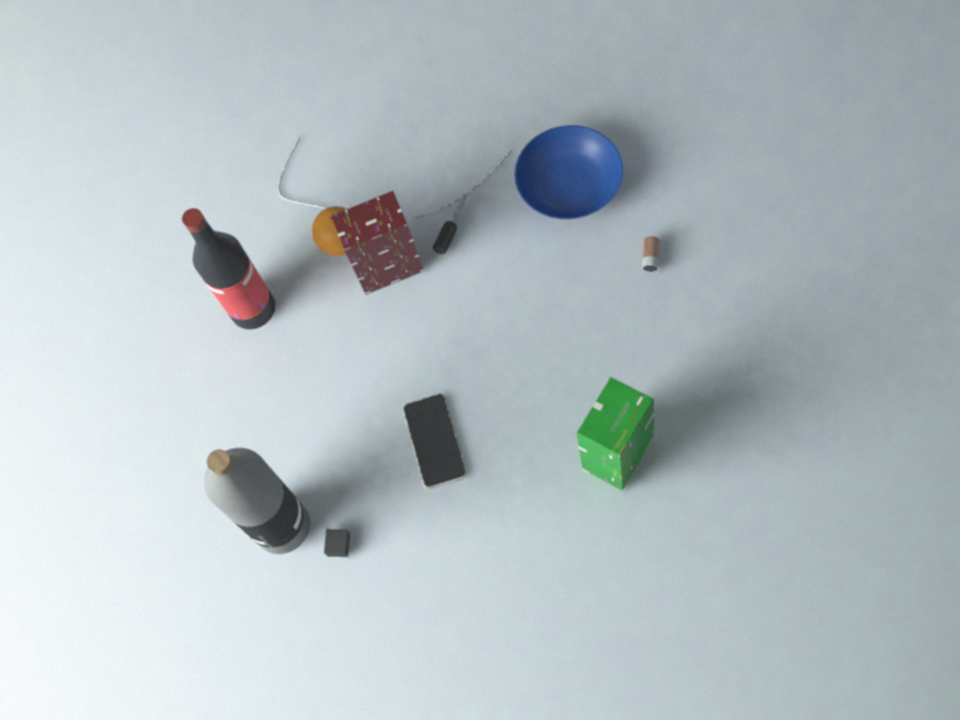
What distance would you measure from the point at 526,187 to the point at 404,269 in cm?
23.9

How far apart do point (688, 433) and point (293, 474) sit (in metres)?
0.59

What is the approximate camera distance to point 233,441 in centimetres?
200.4

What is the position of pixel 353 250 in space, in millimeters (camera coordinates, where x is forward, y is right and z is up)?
(1941, -188, 163)

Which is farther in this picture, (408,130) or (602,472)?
(408,130)

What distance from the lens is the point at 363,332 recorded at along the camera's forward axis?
80.68 inches

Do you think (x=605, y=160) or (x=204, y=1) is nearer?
(x=605, y=160)

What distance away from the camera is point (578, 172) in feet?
6.92

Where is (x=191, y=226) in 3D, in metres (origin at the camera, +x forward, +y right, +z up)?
(1.809, -0.400, 0.185)

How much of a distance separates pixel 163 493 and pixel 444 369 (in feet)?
1.53

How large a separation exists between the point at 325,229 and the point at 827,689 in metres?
1.01

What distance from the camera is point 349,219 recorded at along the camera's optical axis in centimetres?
194.7

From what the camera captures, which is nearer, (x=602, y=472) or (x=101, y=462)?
(x=602, y=472)

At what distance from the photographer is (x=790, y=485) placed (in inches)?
73.74

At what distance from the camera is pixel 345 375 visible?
202.5 cm

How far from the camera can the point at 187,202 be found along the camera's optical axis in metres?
2.18

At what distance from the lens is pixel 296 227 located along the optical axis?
213.8cm
